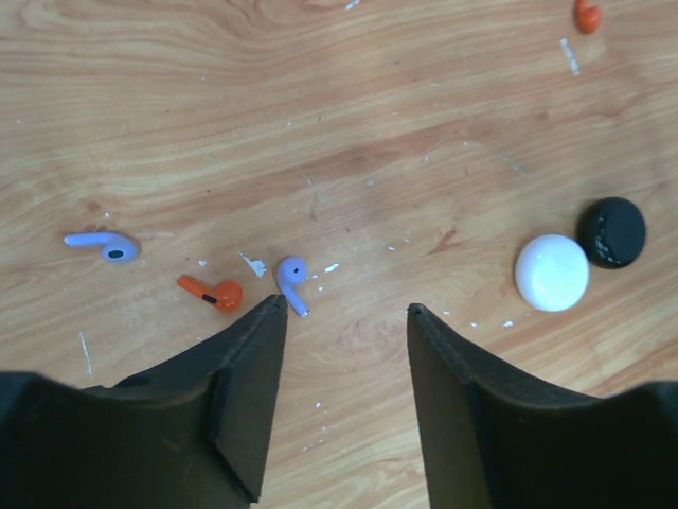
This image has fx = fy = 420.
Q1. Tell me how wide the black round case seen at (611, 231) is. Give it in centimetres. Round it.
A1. Probably around 5 cm.

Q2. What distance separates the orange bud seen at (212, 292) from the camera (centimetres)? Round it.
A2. I'd say 21 cm.

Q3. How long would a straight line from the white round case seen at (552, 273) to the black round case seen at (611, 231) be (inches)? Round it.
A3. Estimated: 2 in.

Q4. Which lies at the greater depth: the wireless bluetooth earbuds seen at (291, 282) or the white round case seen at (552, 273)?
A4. The white round case lies farther out.

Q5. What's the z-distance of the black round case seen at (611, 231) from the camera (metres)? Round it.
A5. Somewhere near 0.27 m.

